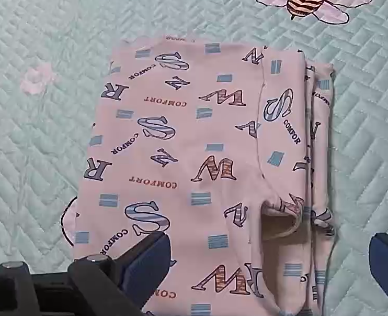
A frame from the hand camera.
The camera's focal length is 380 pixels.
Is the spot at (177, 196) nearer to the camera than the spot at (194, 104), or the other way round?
spot at (177, 196)

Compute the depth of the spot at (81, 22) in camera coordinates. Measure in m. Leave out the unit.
0.479

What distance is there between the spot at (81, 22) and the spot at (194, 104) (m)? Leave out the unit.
0.251

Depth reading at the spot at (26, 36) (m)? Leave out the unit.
0.499

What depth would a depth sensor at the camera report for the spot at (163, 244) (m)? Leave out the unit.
0.133

